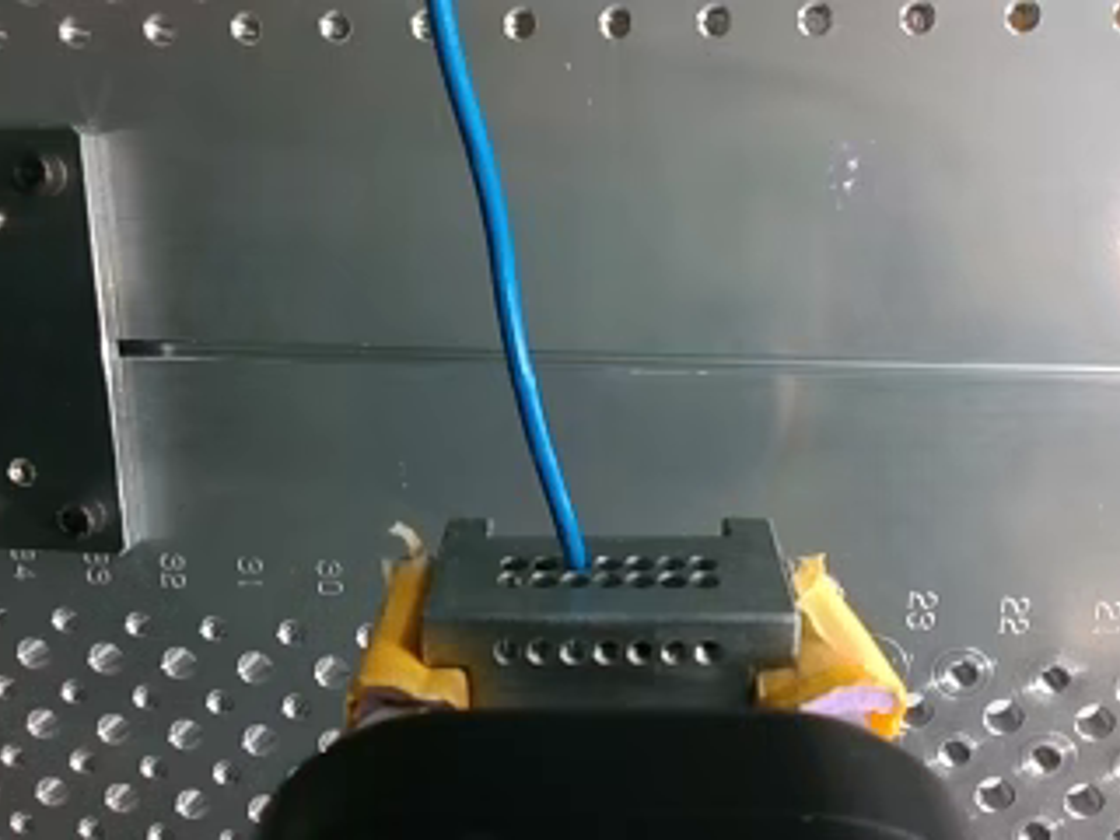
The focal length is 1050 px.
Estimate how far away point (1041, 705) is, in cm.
24.1
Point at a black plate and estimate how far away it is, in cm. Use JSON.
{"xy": [8, 330], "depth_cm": 24.8}
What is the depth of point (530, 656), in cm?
11.7
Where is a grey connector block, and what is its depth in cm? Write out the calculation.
Location: (607, 593)
Edge pixels: (421, 614), (796, 614)
Size in the image = 796 - 421 = 375 px
Real size ≈ 4.1 cm
Distance = focal length · real size / size in the image = 1050 · 4.1 / 375 = 11.5 cm
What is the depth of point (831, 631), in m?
0.121
